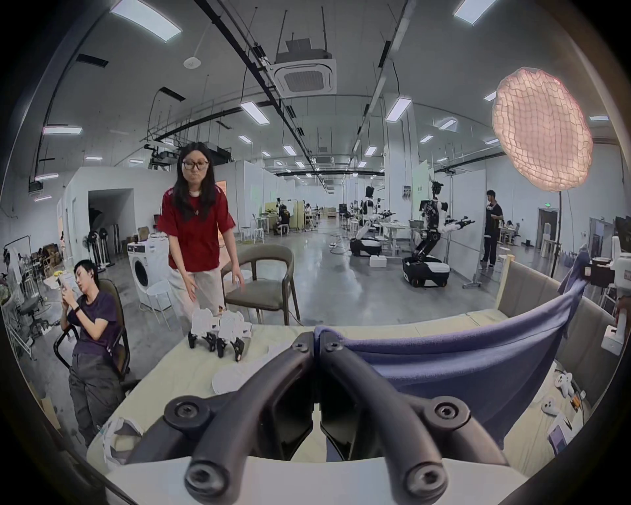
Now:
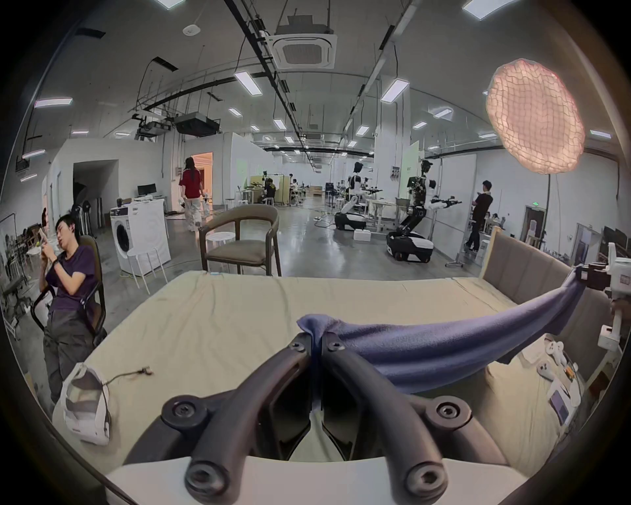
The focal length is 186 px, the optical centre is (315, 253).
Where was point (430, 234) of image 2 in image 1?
[446, 255]
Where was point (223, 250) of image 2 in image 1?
[241, 292]
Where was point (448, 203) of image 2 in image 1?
[461, 224]
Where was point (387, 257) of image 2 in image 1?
[404, 284]
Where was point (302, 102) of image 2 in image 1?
[309, 126]
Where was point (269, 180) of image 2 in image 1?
[283, 207]
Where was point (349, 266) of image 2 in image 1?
[366, 296]
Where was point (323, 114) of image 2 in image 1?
[331, 137]
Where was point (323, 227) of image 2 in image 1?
[339, 254]
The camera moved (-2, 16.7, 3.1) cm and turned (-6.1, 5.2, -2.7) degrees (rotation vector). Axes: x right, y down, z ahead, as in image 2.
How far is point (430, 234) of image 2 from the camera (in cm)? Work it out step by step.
In image 1: (446, 255)
Lens distortion: too large to triangulate
Estimated depth ~ 322.6 cm
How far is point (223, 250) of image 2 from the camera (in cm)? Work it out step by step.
In image 1: (241, 292)
Lens distortion: too large to triangulate
Estimated depth ~ 135.3 cm
